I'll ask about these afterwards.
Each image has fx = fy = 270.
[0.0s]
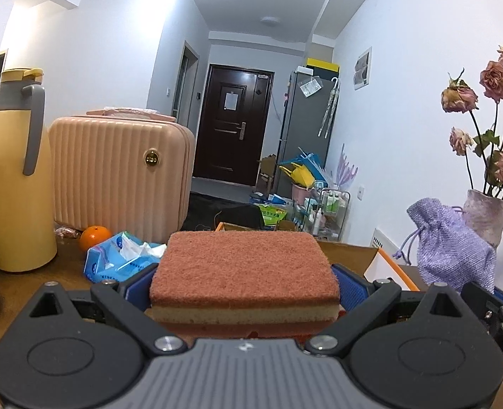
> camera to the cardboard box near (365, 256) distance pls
19.7 inches
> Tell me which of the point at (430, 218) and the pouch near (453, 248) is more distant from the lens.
The point at (430, 218)
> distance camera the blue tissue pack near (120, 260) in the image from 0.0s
13.7 inches
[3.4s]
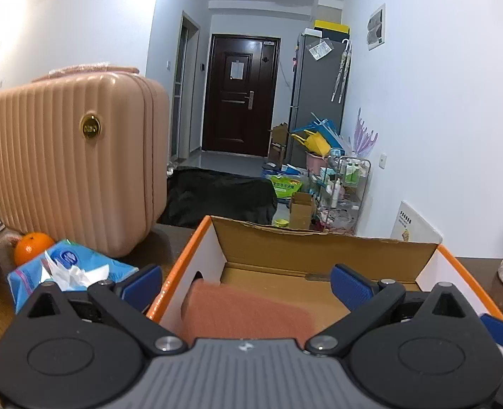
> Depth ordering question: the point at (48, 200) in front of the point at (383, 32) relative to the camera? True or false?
True
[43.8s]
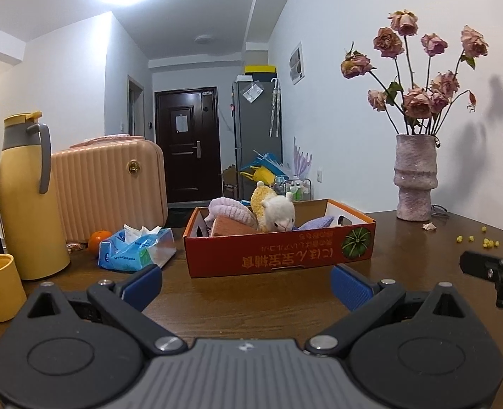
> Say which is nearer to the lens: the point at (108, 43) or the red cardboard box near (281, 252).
The red cardboard box near (281, 252)
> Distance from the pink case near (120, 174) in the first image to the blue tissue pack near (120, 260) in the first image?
6.3 inches
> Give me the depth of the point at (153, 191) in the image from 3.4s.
13.5 inches
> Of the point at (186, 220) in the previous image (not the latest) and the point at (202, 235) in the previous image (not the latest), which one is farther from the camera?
The point at (186, 220) in the previous image (not the latest)
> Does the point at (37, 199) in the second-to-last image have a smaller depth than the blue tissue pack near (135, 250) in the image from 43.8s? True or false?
True
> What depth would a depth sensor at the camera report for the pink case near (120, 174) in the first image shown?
16.7 inches
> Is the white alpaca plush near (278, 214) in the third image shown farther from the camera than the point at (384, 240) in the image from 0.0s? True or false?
False
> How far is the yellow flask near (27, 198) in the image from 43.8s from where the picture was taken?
13.5 inches
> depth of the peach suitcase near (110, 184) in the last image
20.8 inches
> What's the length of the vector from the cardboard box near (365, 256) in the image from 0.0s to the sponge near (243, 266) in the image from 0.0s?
17.4 inches
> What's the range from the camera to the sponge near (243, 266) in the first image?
5.2 inches
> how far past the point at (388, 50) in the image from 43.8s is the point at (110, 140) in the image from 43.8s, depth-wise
4.4 inches
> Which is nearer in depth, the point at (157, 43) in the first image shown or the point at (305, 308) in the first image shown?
The point at (305, 308) in the first image shown
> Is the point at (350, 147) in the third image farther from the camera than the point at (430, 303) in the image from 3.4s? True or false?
True
